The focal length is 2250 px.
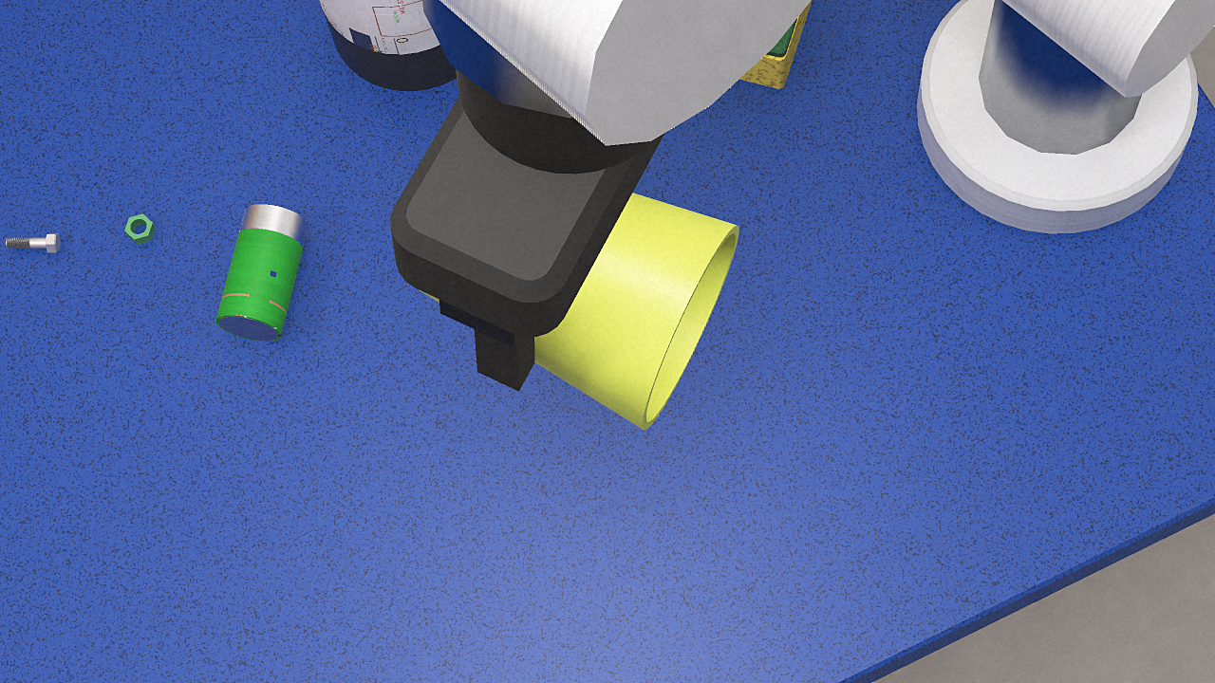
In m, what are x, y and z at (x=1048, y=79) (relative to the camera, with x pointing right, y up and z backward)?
(0.204, 0.121, -1.042)

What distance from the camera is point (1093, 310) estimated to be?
1112mm

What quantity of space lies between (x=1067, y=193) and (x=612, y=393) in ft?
1.385

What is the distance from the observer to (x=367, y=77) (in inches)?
46.27

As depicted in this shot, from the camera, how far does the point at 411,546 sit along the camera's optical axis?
108.6 centimetres

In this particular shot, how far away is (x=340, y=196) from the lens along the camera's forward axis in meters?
1.157

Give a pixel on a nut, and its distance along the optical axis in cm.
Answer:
(135, 224), 115.4 cm

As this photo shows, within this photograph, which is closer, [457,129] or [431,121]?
[457,129]

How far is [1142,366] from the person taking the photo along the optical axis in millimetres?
1100

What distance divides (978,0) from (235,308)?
40.3 centimetres

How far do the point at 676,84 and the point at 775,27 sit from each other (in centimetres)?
3.9

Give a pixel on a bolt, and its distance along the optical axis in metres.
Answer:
[36,243], 1.148 metres

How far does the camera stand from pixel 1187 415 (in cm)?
108.9

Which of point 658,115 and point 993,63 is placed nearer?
point 658,115

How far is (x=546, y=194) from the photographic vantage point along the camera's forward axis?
0.637 metres

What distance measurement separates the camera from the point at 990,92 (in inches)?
43.23

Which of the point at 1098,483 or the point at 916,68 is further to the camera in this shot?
the point at 916,68

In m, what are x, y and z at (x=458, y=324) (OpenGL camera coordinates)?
(-0.074, 0.008, -1.127)

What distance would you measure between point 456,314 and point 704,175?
486 millimetres
